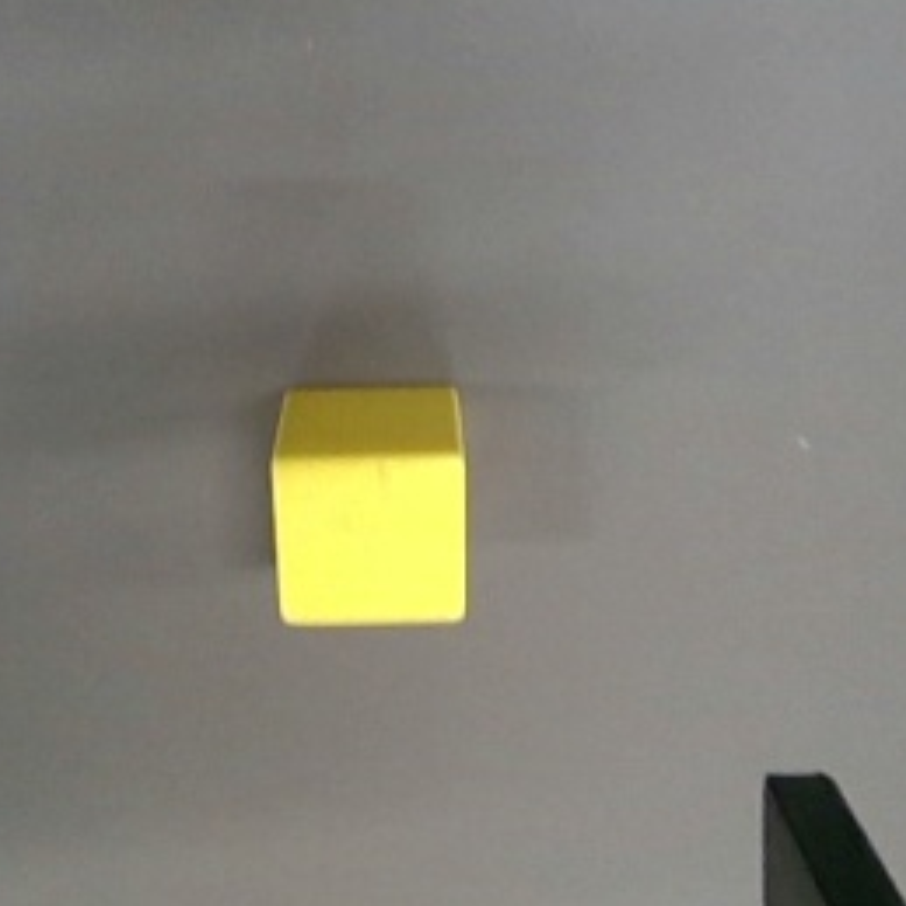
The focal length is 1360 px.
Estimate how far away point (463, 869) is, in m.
0.443
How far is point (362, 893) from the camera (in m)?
0.445
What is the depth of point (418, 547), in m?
0.350
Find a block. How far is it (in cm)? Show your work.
Location: (369, 501)
Edge pixels: (369, 386), (369, 624)
Apparent size = 624 - 386 = 238 px
Physical size ~ 6.5 cm
Depth = focal length * physical size / apparent size = 1360 * 6.5 / 238 = 37.1 cm
